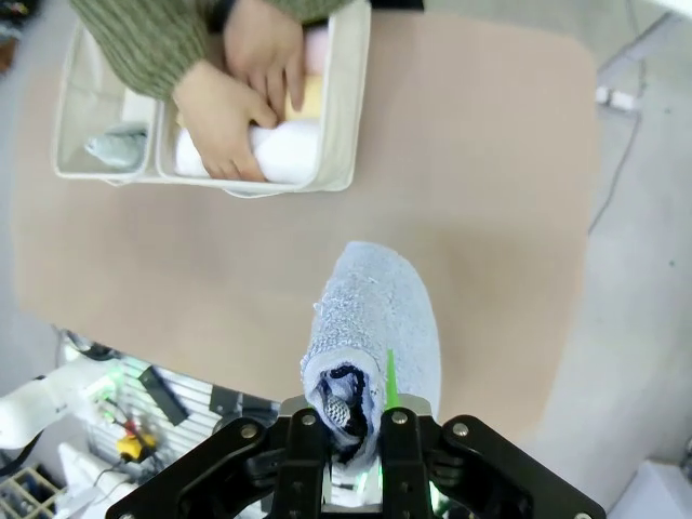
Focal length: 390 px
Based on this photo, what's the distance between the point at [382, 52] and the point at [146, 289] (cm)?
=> approx. 53.3 centimetres
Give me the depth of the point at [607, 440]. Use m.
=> approx. 1.324 metres
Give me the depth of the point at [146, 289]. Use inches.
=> approx. 24.3 inches
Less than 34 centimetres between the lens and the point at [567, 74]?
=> no
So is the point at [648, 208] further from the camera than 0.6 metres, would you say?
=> yes
